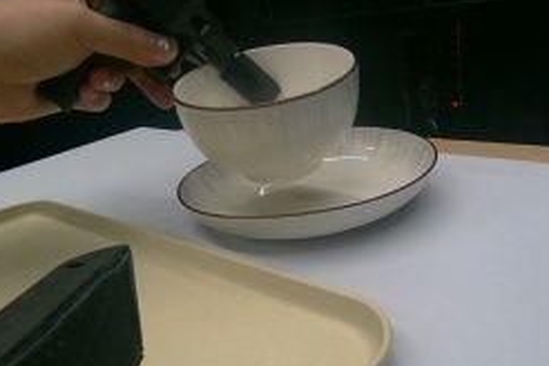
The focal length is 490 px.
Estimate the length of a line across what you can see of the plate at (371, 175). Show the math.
True size ≈ 15.7 cm
Opposite edges: (195, 214), (435, 159)
Apparent size = √((435 - 195)² + (214 - 159)²) = 246 px
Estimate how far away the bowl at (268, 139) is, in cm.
30.5
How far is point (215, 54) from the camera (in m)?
0.30
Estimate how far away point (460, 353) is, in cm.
19.6
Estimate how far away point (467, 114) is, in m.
1.59
